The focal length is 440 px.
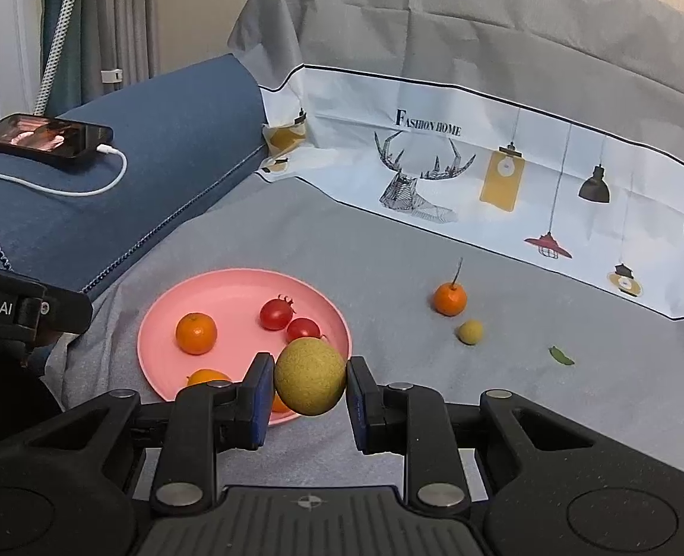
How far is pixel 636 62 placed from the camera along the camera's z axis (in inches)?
23.25

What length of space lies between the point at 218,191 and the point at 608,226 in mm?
645

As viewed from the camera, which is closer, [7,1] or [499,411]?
[499,411]

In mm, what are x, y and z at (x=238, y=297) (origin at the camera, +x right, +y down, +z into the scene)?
(-111, 22, 471)

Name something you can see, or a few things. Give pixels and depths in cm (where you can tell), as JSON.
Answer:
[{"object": "stemmed orange", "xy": [449, 299], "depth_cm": 50.1}, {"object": "grey cloth", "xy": [523, 387]}, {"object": "yellow-green fruit", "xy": [310, 376], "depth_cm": 13.5}, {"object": "pink plate", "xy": [233, 300], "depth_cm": 46.8}]

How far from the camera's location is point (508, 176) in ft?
2.355

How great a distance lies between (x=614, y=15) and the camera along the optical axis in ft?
1.877

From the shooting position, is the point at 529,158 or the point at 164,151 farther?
the point at 529,158

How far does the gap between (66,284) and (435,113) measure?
2.059ft

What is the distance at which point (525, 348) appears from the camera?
1.553 ft

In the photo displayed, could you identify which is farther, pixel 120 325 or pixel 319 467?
pixel 120 325

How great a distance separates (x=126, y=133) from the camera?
455 mm

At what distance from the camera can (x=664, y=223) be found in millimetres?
635

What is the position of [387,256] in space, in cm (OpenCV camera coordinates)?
(6.0, -2.8, 58.5)

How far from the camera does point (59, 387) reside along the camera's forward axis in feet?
1.113

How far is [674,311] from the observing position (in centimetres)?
54.0

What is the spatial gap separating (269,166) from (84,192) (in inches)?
15.39

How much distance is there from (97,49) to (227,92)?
441 mm
